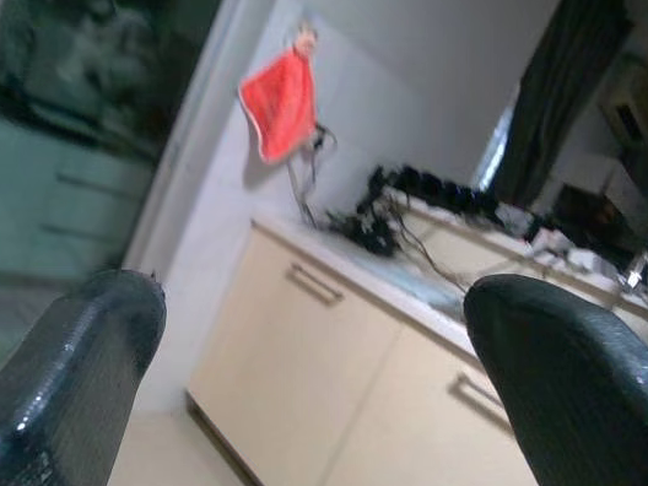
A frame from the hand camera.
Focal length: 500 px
Q1. Give me the width of the red cloth at (277, 98), please.
A1. 17.1 centimeters

Q2. Find the distance between the red cloth at (277, 98) and the camera.
A2. 119.2 centimeters

